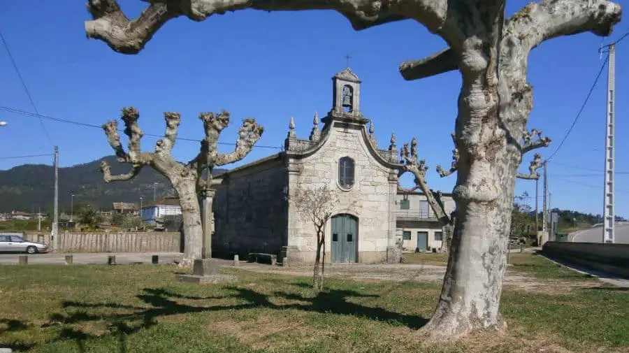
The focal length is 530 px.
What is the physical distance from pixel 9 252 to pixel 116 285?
2473cm

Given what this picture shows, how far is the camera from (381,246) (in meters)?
26.3

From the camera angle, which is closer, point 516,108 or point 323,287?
point 516,108

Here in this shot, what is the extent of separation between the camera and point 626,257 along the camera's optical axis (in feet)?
56.4

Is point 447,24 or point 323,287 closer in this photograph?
point 447,24

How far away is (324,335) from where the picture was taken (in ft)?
22.7

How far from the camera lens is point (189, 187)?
1894 centimetres

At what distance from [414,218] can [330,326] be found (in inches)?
1596

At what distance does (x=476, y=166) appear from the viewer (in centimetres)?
665

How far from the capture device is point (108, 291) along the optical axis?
38.7 ft

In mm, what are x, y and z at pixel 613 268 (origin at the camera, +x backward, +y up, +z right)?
(-18250, -3176, 10388)

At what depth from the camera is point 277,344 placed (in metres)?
6.56

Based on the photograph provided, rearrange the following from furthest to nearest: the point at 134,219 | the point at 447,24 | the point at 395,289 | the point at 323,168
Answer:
the point at 134,219 → the point at 323,168 → the point at 395,289 → the point at 447,24

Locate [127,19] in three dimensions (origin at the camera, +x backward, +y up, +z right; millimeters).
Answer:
(-5207, 1549, -1850)

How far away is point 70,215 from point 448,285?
79.2 meters

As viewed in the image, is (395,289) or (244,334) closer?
(244,334)

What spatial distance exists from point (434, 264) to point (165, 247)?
813 inches

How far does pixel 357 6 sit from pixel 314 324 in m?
4.43

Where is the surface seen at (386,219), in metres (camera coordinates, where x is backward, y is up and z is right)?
(-26.45, -2.18, 3.60)

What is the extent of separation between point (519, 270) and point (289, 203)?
9.99 meters

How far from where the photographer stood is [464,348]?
5984 millimetres

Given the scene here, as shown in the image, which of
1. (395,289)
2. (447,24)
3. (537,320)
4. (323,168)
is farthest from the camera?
(323,168)

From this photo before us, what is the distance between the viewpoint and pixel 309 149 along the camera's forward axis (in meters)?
24.6
